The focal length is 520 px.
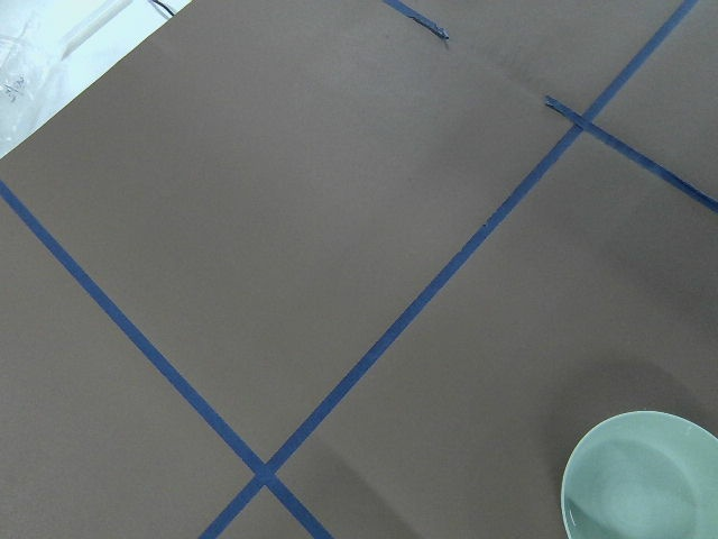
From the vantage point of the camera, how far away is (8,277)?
46.4cm

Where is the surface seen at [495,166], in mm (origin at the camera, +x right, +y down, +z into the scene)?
(120, -93, 461)

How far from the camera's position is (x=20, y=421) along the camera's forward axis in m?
0.420

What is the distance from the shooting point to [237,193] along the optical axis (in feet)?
1.554

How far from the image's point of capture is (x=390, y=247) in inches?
17.48

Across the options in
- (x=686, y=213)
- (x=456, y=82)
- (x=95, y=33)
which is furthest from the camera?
(x=95, y=33)

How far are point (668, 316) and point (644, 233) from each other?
71 millimetres

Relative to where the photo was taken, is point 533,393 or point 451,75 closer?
point 533,393

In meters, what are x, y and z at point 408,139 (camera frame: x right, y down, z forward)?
(0.045, -0.121, 0.478)

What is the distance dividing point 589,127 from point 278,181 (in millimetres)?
283

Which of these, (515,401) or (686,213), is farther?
(686,213)

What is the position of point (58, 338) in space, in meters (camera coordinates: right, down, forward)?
(-0.255, 0.056, 0.441)

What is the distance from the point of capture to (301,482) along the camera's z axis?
0.387 metres

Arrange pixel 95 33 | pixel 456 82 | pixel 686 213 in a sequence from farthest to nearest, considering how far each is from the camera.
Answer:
pixel 95 33
pixel 456 82
pixel 686 213

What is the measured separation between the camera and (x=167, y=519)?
38.6cm

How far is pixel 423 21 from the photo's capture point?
0.521 m

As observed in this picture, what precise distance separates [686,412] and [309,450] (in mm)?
280

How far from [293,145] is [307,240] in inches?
3.86

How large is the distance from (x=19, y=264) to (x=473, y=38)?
1.556 ft

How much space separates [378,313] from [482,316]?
0.274 feet

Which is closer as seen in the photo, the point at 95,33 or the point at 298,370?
the point at 298,370

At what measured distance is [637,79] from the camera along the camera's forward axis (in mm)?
479

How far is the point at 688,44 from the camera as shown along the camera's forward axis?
0.486 m
